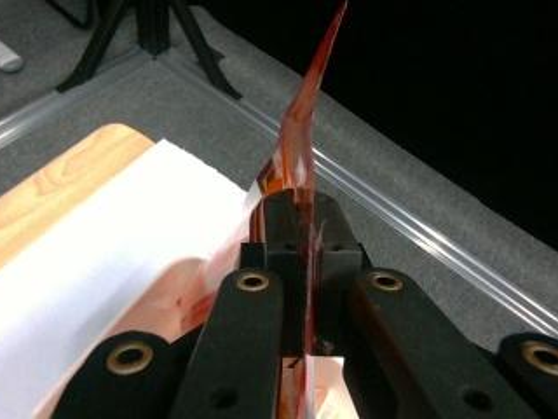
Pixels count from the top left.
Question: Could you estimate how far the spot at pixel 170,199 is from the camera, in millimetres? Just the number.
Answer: 348

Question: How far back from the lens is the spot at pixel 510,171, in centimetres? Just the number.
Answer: 107.8

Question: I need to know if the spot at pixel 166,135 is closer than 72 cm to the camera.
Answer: No

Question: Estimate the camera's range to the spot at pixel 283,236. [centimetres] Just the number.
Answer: 9.1

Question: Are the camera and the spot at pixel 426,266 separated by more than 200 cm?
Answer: No

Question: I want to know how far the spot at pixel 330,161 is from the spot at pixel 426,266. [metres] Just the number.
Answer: 0.440

